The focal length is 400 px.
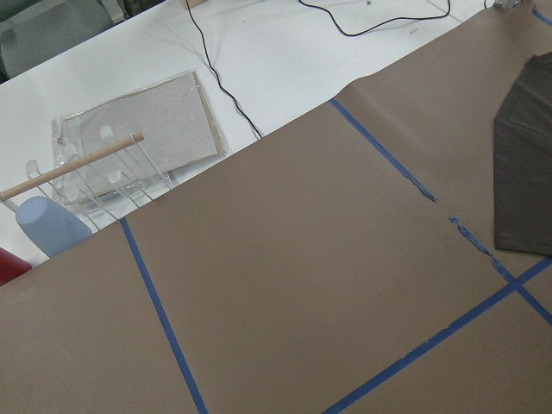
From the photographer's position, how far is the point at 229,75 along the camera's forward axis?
0.925 m

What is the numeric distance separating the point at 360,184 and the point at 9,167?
77.8cm

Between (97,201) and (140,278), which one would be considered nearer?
(140,278)

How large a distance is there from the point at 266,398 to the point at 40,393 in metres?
0.302

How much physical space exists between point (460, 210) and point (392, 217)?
92 millimetres

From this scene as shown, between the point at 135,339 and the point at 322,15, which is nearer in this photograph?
the point at 135,339

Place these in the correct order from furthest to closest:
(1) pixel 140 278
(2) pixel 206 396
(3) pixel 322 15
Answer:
1. (3) pixel 322 15
2. (1) pixel 140 278
3. (2) pixel 206 396

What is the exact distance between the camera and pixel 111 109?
923mm

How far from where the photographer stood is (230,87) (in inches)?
35.64

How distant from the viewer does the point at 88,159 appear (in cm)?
65.2

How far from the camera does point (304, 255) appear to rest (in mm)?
559

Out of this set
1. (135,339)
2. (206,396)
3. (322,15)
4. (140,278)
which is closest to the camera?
(206,396)

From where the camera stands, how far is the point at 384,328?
493 mm

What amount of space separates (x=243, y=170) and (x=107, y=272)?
0.848 ft

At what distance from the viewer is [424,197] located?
571 mm

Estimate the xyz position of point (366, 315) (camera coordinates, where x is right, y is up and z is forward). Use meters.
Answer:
(0.113, -0.133, 0.504)

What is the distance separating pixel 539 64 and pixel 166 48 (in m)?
0.812

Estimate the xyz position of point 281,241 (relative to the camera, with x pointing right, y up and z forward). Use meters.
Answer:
(0.007, -0.045, 0.575)

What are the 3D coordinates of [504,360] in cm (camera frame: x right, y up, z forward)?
(25.8, -17.1, 45.4)

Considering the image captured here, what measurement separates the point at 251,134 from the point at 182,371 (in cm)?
48.3

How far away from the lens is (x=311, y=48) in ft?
3.037

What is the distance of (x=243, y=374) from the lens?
494mm

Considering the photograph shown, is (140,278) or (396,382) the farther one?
(140,278)
